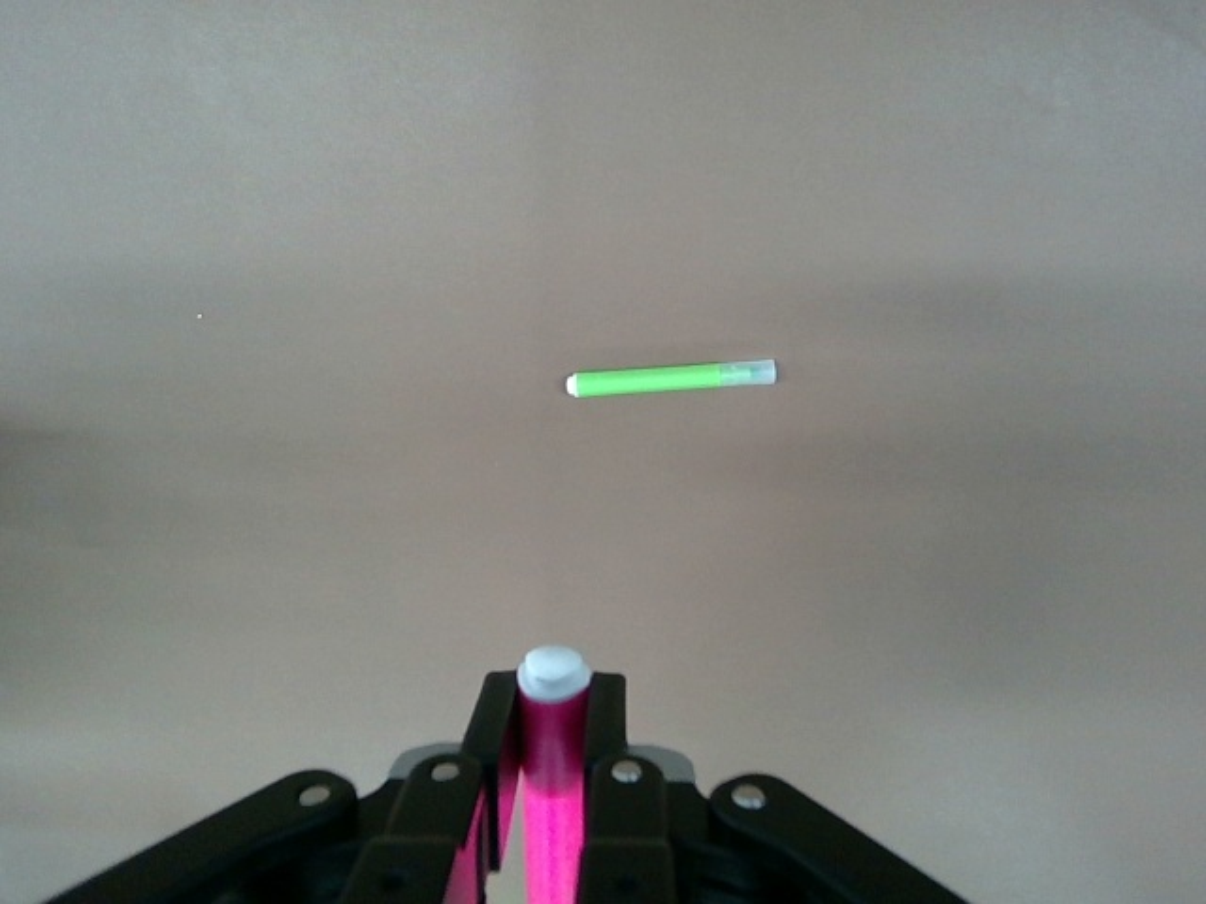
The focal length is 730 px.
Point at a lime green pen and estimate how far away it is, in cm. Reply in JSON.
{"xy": [669, 379], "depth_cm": 47.1}
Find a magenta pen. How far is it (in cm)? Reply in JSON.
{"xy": [553, 773], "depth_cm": 14.8}
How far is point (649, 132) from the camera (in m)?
0.42
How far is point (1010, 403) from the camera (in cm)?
46.9
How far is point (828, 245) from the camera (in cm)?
43.9
